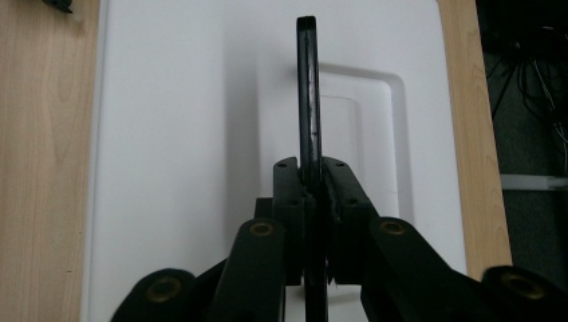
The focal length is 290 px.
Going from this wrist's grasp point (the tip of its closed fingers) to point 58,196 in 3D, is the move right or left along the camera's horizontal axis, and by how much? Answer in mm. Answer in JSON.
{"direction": "left", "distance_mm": 182}

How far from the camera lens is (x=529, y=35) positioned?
47.29 inches

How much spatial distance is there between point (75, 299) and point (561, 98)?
200.3 centimetres

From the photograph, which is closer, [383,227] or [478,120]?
[383,227]

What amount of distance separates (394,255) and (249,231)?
0.106 ft

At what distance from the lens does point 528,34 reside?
1194 millimetres

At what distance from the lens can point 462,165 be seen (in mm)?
357

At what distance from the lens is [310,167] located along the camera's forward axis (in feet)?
0.305

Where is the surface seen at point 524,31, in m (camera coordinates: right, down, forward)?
(0.997, -0.534, 1.197)

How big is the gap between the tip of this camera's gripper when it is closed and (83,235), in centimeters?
20.4

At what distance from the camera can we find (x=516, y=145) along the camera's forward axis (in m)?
1.339

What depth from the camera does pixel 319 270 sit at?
0.086 m

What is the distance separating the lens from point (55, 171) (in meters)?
0.223

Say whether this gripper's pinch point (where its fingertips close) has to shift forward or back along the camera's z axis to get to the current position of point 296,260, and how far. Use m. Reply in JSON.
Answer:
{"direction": "back", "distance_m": 0.036}

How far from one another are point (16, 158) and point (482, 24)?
1701 mm

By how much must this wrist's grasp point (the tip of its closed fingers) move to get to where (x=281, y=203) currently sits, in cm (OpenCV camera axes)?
(-0.9, 0.5, -3.5)

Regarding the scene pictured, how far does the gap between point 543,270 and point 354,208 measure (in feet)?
5.783

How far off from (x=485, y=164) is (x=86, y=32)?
45.6 centimetres

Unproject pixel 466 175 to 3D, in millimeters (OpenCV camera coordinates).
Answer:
(226, 18, 357)

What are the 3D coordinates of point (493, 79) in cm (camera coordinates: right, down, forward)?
(97.5, -37.5, 134.0)

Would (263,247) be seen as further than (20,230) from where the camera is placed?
No

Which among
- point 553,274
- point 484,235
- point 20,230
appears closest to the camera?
point 20,230

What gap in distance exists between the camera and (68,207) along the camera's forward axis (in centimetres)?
22.3

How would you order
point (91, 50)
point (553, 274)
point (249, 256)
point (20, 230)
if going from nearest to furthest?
point (249, 256) → point (20, 230) → point (91, 50) → point (553, 274)

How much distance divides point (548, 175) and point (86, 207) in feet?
6.008

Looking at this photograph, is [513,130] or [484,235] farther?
[513,130]

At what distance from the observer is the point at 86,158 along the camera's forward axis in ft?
0.759
